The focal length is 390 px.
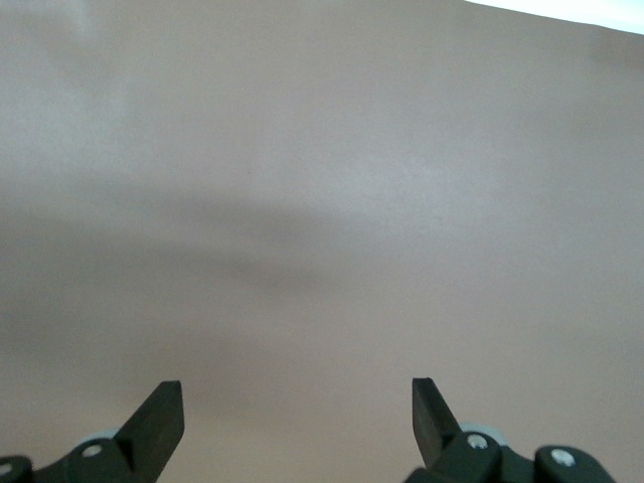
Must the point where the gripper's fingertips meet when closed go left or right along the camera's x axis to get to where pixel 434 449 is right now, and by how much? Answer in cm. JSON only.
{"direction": "right", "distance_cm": 4.5}

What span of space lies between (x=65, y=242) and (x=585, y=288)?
2.530ft

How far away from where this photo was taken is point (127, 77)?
55.1 cm

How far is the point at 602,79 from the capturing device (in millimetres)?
532

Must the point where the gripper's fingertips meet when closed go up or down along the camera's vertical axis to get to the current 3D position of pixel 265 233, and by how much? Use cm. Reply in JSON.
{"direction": "up", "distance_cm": 7.3}

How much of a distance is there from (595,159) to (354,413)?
1.668 feet

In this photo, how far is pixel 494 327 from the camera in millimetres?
574

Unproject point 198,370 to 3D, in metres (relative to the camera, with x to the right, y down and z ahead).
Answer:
(-0.195, 0.198, 0.603)

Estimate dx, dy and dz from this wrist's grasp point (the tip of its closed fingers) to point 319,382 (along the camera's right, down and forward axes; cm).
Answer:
(0.3, 15.5, 43.3)

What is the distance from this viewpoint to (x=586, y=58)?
53.0cm

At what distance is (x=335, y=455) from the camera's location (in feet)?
1.996

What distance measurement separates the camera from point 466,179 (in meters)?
0.550

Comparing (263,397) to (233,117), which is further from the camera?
(263,397)

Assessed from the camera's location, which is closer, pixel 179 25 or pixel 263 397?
pixel 179 25

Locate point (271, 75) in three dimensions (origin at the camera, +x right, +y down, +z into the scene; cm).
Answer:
(-7.5, -23.4, 54.3)

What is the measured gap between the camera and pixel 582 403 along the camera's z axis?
58.3 cm

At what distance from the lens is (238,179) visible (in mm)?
562

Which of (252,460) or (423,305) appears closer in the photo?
(423,305)

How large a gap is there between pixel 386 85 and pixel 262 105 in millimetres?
177

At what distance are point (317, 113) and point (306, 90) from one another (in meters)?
0.035

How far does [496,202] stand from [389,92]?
0.217 meters

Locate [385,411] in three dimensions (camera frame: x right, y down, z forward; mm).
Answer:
(94, 258, 597)

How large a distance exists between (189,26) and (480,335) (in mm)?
610

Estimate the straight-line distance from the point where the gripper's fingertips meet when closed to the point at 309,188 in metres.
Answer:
0.420

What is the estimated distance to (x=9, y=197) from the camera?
575 mm
